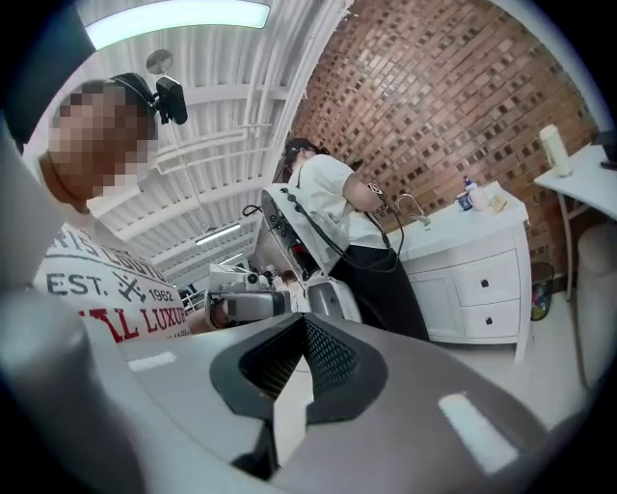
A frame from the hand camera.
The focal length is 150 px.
Input: Is the spot at (x=318, y=118) or is the spot at (x=223, y=311) the farther one from the camera? Tell me briefly.
Output: The spot at (x=318, y=118), I'd say.
Input: Guess how far the spot at (x=280, y=308) is from the lens. Tell me briefly.
Output: Approximately 161 mm.
Input: From this vantage point, how far off is the spot at (x=327, y=259)? Tell me briefly.
Output: It's about 553 mm away.
